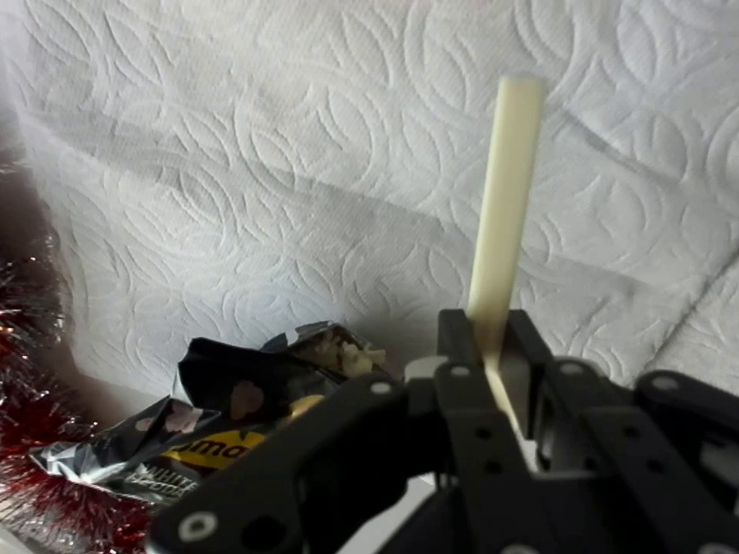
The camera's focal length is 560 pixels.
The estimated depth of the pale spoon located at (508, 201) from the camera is 0.14 m.
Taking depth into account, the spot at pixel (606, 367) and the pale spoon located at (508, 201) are 0.14 m apart.
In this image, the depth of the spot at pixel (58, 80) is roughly 0.22 m.
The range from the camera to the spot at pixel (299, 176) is 0.22 m.
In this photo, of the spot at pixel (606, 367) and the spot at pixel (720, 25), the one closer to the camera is the spot at pixel (720, 25).
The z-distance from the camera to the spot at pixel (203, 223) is 0.25 m.
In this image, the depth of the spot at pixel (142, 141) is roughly 0.23 m.
